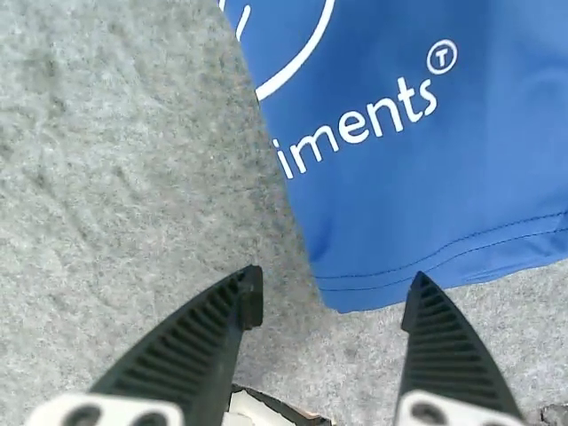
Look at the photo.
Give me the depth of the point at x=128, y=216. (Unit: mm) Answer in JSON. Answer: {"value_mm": 234}
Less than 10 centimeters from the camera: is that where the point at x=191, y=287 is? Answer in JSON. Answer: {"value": false}
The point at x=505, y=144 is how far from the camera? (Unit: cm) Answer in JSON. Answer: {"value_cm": 16.9}
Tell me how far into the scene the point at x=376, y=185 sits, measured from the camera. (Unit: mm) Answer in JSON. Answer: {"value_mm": 174}
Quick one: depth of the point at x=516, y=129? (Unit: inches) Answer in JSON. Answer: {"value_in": 6.6}
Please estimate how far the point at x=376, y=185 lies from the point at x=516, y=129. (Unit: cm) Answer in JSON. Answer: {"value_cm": 6.1}
